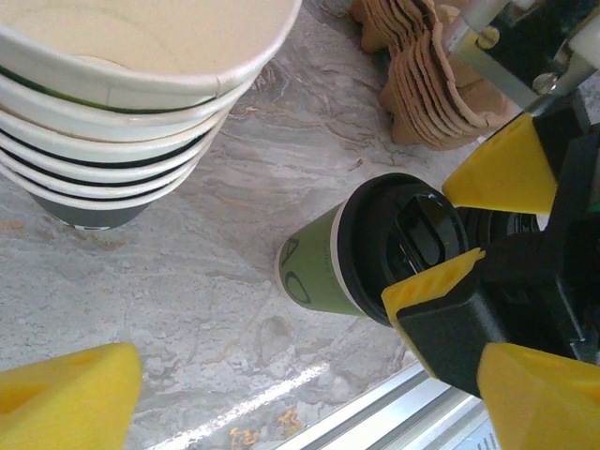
Question: After a horizontal flip of the picture, which one should I tell a viewer is the rightmost, the takeout coffee at (319,267) or the cardboard carriers at (422,66)?
A) the takeout coffee
B) the cardboard carriers
Answer: A

Question: If a waterline drawn on the image rose steadily from its bottom edge, which of the cardboard carriers at (422,66) or the takeout coffee at (319,267) would it reach first?
A) the takeout coffee
B) the cardboard carriers
Answer: A

Question: From which side of the photo should a sideways-moving cover start so that the takeout coffee at (319,267) stays visible longer than the cardboard carriers at (422,66), right or left?
A) right
B) left
Answer: A

Question: If a grayscale depth render shows close things white and distant things black, which would be blacker, the takeout coffee at (319,267) or the cardboard carriers at (422,66)?
A) the takeout coffee
B) the cardboard carriers
Answer: B

Question: If the gripper always grabs whichever remaining object is closest to the camera, would it grab the cardboard carriers at (422,66) later than the takeout coffee at (319,267)?
A) no
B) yes
Answer: B

Question: If the photo is rotated 90 degrees clockwise, which ends up farther left: the takeout coffee at (319,267) or the cardboard carriers at (422,66)?
A) the takeout coffee
B) the cardboard carriers
Answer: A

